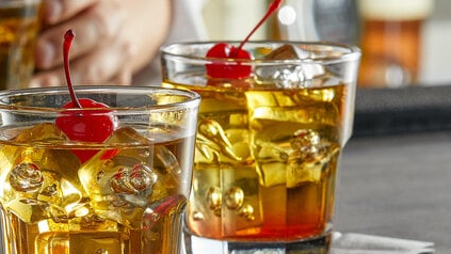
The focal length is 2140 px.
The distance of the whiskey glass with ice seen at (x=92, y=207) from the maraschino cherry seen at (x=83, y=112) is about 37 mm.
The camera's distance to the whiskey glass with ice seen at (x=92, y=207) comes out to 792 mm.
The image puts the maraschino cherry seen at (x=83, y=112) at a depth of 781 mm.
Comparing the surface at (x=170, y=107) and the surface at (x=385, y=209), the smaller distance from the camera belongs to the surface at (x=170, y=107).
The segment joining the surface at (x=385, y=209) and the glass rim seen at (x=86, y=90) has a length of 259 mm.
